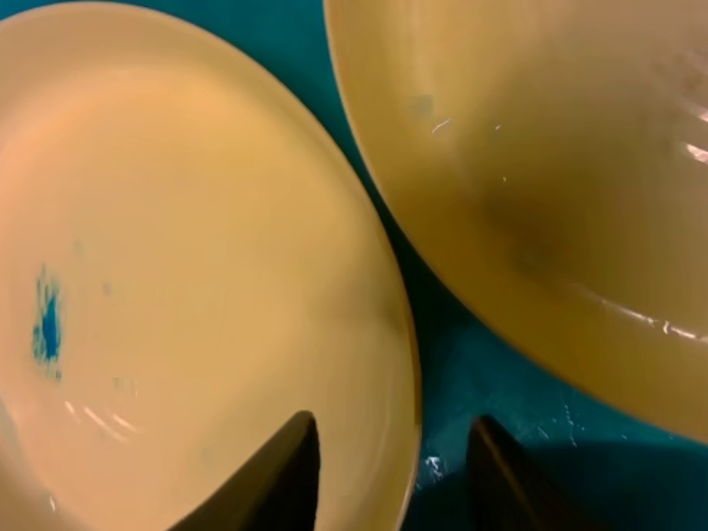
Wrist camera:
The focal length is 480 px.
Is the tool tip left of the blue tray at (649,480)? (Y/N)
Y
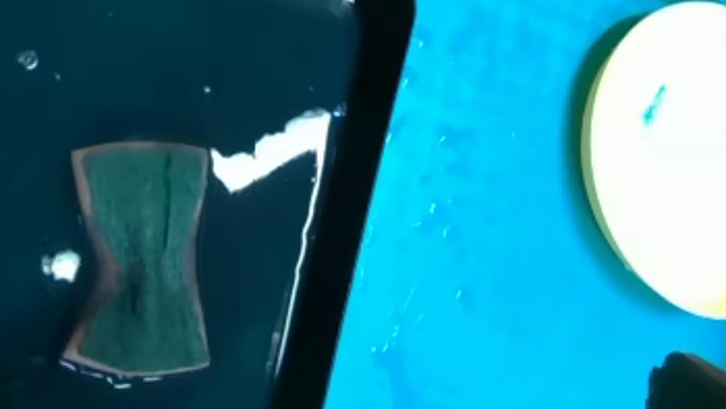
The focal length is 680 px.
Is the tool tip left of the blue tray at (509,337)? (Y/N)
Y
